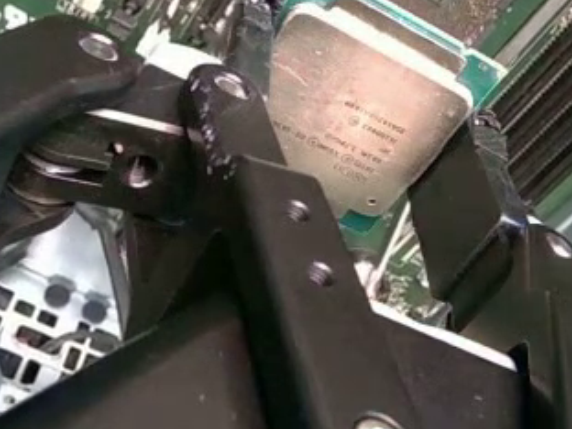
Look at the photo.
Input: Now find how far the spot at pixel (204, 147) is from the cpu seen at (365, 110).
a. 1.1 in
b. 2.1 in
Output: b
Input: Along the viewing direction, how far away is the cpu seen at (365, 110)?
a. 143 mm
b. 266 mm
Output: a
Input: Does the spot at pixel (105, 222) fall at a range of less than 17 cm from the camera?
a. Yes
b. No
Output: b
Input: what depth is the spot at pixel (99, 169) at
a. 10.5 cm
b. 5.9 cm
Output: a
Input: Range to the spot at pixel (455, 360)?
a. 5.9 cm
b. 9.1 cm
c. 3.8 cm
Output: b
